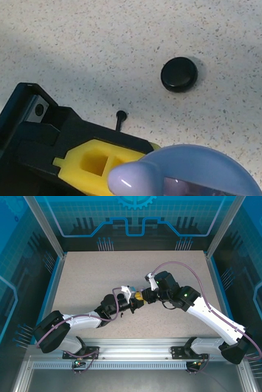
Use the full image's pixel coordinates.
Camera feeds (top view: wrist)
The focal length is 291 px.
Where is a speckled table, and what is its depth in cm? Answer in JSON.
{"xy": [243, 14], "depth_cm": 39.2}
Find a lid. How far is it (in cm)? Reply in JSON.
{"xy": [210, 171], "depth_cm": 9.3}
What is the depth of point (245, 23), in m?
0.387
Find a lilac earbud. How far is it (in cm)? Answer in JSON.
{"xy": [135, 182], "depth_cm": 7.9}
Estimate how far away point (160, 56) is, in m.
0.415
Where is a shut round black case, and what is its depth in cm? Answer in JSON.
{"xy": [178, 73], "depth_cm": 37.6}
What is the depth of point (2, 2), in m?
0.581
